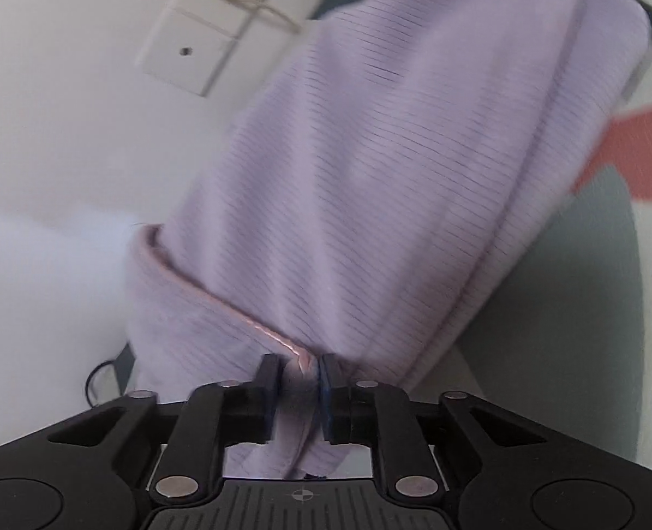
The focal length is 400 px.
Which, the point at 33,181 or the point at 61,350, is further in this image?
the point at 61,350

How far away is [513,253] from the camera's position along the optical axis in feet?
0.437

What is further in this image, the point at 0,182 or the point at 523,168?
the point at 0,182

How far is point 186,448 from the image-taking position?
0.065 metres

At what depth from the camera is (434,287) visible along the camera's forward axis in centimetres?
13.1

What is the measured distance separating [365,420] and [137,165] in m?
0.470

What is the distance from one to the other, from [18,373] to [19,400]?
0.075m

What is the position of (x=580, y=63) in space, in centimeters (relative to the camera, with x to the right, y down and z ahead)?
(9.8, -7.6, 11.9)

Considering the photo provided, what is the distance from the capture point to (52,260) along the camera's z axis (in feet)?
1.558

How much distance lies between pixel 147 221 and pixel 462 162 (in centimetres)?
46.9

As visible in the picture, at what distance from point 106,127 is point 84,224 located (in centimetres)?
13.4

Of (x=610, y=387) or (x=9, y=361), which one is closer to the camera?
(x=610, y=387)

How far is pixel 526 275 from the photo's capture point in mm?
151

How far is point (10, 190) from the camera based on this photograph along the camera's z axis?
0.404 meters

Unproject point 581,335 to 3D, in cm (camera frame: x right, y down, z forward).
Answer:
(9.3, 2.5, 12.5)

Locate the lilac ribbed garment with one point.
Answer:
(399, 162)

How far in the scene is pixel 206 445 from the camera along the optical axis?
2.65 inches

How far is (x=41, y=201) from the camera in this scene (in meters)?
0.430
